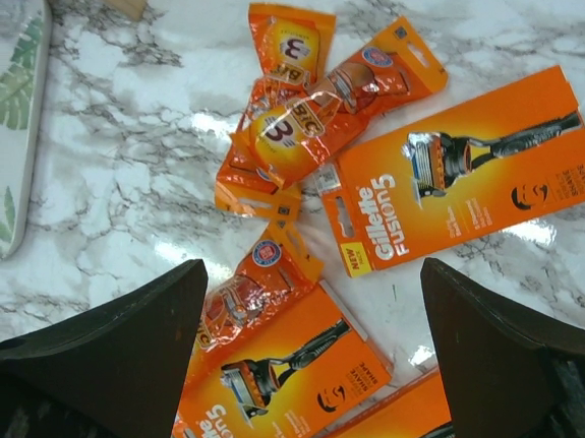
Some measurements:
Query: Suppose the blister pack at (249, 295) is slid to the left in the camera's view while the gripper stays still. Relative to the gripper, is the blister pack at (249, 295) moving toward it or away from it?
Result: Away from it.
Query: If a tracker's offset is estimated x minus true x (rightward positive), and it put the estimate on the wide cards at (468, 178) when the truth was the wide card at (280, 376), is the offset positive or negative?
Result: Positive.
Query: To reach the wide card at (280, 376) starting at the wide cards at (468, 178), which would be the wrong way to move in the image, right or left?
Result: Right.
